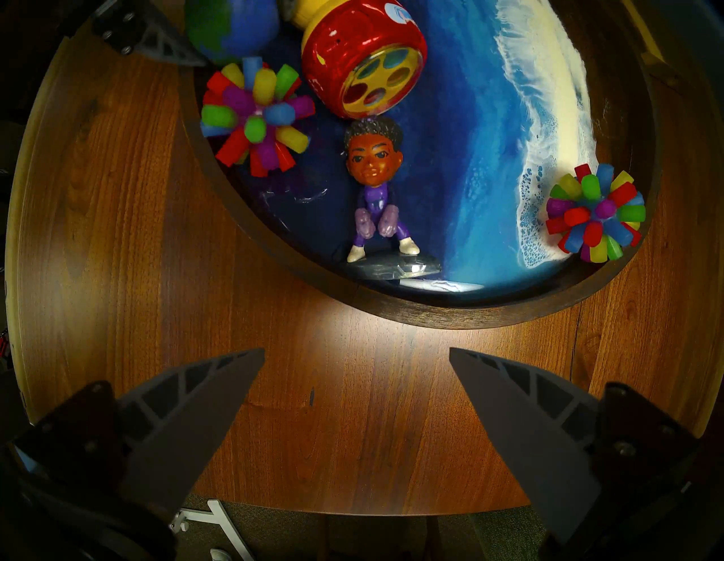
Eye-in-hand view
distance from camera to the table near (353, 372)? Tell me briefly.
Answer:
It's about 23.5 centimeters away.
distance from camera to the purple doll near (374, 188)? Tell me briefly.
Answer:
It's about 17.5 centimeters away.
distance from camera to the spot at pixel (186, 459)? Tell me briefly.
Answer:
It's about 6.4 centimeters away.
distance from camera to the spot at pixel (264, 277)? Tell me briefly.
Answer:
It's about 22.6 centimeters away.
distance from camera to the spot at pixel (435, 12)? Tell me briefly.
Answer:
It's about 19.6 centimeters away.
